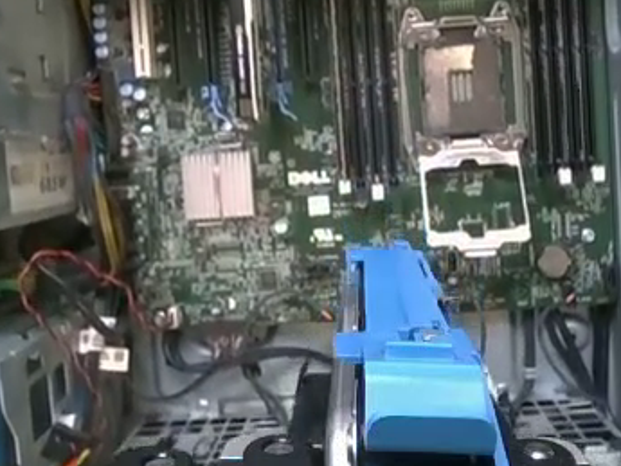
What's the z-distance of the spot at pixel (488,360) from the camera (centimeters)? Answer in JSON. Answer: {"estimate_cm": 47.3}
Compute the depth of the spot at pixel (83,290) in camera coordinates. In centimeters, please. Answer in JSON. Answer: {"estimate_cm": 40.6}
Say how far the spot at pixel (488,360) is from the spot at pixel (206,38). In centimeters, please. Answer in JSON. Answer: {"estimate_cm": 28.1}
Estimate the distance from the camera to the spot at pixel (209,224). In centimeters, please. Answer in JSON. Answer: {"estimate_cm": 45.5}
